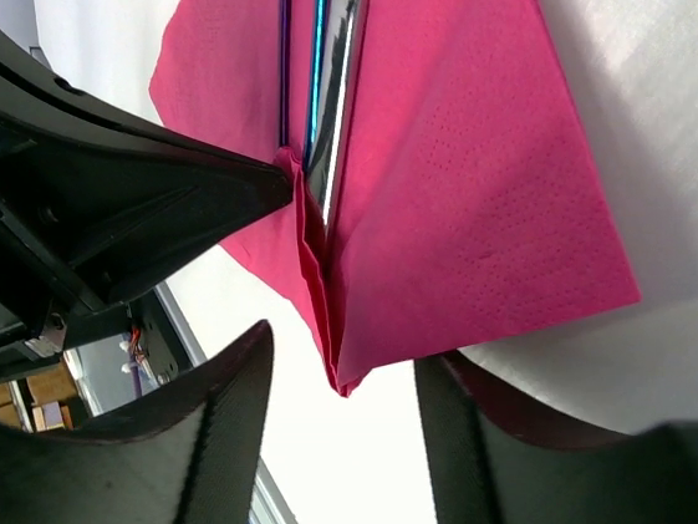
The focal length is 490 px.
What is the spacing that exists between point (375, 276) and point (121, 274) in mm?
95

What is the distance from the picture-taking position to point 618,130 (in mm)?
100

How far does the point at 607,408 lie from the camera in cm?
11.5

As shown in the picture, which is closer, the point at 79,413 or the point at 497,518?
the point at 497,518

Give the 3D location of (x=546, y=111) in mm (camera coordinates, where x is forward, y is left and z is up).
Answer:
(108, -44, 33)

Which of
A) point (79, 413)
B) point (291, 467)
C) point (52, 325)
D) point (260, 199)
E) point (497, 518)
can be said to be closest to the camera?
point (497, 518)

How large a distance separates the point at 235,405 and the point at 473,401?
49mm

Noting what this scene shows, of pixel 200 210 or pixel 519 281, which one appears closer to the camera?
pixel 519 281

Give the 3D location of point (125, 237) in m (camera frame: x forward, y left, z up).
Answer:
(0.171, 0.079, 0.009)

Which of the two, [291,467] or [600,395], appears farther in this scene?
[291,467]

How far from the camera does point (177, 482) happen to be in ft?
0.23

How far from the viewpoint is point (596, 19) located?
9.8 cm

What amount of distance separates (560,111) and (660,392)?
0.214 feet

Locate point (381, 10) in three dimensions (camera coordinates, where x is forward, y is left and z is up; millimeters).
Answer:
(140, -9, 72)

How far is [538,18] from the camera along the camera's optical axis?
106 mm

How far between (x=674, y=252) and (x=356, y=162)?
0.316 feet

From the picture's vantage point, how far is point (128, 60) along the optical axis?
0.31 m

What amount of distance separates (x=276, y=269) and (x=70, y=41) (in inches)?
13.03

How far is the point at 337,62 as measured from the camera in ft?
0.52

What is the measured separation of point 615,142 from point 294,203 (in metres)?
0.12

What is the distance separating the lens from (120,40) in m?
0.32

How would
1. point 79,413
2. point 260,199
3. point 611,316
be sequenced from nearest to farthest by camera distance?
point 611,316 → point 260,199 → point 79,413

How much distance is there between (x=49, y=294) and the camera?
0.16 metres
